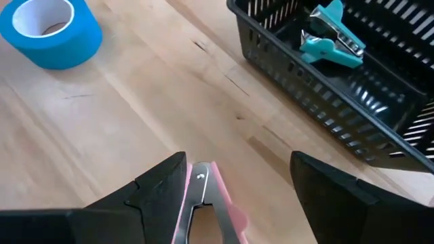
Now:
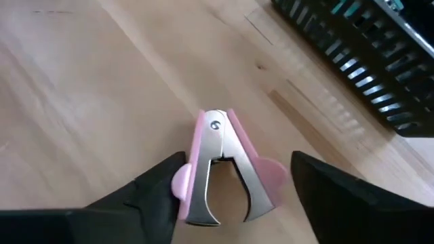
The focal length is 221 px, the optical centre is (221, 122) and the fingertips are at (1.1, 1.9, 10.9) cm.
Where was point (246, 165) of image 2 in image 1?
[222, 210]
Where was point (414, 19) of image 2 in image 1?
[386, 58]
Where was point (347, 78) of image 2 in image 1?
[317, 118]
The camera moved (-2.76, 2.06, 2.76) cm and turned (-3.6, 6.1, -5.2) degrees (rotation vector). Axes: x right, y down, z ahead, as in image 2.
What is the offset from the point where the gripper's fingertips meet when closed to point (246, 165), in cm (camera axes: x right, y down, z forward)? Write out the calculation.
In image 1: (222, 210)
Lens distortion: small
With the camera's turn undone = (222, 210) rotated by (3.6, -6.1, 5.2) degrees = (191, 194)
Disparity in x = 191 - 246 = -55 px
Pixels from centre = 191 - 221 = -30 px
Depth = (focal length * move right - pixels from centre * move ahead) / disparity = (221 * (-2.76) - (-30) * 2.76) / (-55) = (-609.96 - (-82.8)) / (-55) = -527.16 / (-55) = 9.6 cm
Right of the camera = (x - centre x) * depth / focal length = (246 - 221) * 9.6 / 221 = 1.1 cm
Down from the camera = (y - centre y) * depth / focal length = (165 - 122) * 9.6 / 221 = 1.9 cm
Offset = (right, down, depth) - fingertips = (1.1, 1.9, 9.6) - (1.1, 1.9, 10.9) = (0.0, 0.0, -1.3) cm
Between the fingers? yes
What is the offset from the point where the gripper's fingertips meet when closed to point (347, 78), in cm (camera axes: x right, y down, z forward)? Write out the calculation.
In image 1: (317, 118)
Lens distortion: small
With the camera's turn undone = (317, 118) rotated by (3.6, -6.1, 5.2) degrees = (291, 112)
Disparity in x = 291 - 347 = -56 px
Pixels from centre = 291 - 221 = 70 px
Depth = (focal length * move right - pixels from centre * move ahead) / disparity = (221 * (-2.76) - 70 * 2.76) / (-56) = (-609.96 - 193.2) / (-56) = -803.16 / (-56) = 14.3 cm
Right of the camera ≈ 8.3 cm
Down from the camera ≈ -2.8 cm
Offset = (right, down, depth) - fingertips = (8.3, -2.8, 14.3) - (1.1, 1.9, 10.9) = (7.2, -4.7, 3.4) cm
Between the fingers? no
